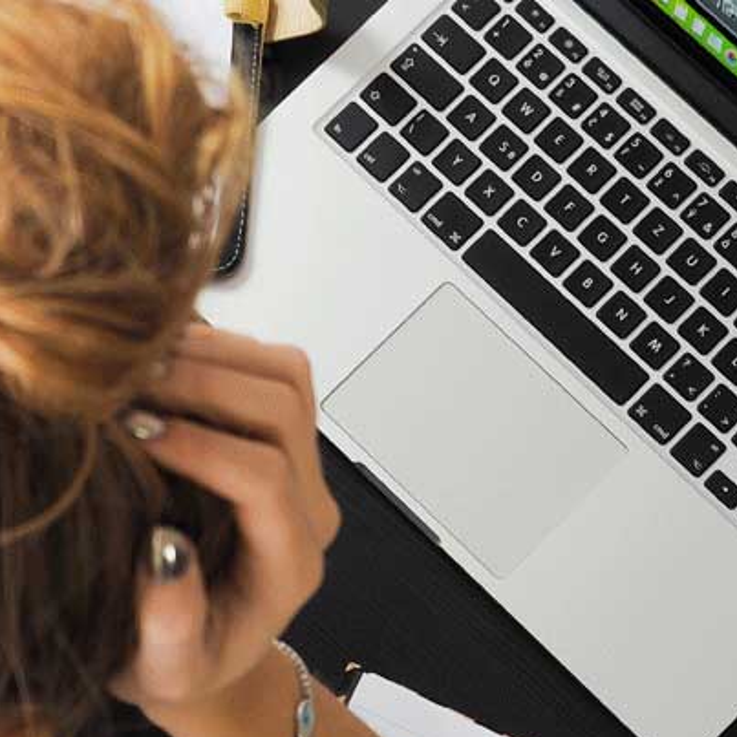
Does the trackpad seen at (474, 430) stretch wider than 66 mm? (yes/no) yes
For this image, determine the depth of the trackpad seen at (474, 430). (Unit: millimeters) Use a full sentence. The trackpad seen at (474, 430) is at a depth of 763 mm.
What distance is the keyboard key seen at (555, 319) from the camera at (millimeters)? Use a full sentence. The keyboard key seen at (555, 319) is at a depth of 765 mm.
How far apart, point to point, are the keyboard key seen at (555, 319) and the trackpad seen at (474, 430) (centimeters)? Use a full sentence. A straight line from the keyboard key seen at (555, 319) to the trackpad seen at (474, 430) would be 5.9 cm long.
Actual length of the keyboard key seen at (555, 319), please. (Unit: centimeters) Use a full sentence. The estimated length of the keyboard key seen at (555, 319) is 9.4 cm.
